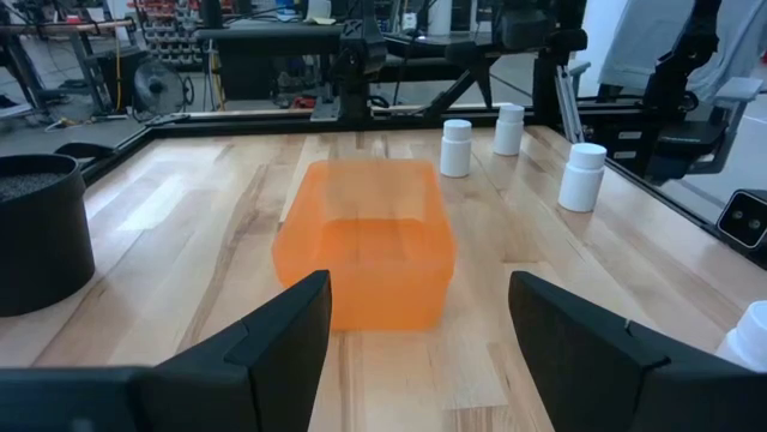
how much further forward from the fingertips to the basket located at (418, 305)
14.7 centimeters.
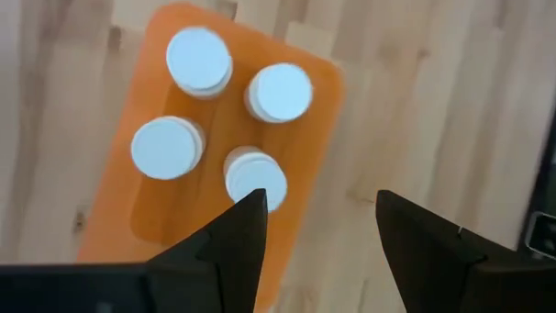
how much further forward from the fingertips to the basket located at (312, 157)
16.6 centimeters.
